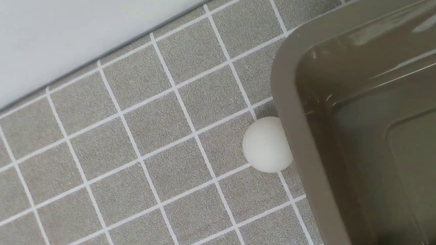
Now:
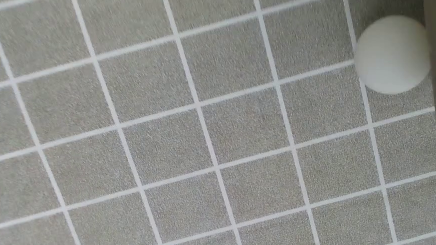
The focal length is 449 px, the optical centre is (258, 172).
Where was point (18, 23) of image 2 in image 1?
out of view
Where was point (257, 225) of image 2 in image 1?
out of view
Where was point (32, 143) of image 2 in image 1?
out of view
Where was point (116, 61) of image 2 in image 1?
out of view
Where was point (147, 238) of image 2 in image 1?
out of view
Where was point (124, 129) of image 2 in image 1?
out of view
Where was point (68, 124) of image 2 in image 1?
out of view
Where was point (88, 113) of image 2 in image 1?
out of view
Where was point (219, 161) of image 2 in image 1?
out of view
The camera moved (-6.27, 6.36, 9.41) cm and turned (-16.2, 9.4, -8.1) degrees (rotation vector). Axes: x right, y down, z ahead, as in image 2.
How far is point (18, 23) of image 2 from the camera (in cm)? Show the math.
Same point in image 1: out of view, so can't triangulate
Depth ~ 24.8 cm
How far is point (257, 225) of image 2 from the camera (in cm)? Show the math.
Same point in image 1: out of view, so can't triangulate
Depth ~ 27.9 cm
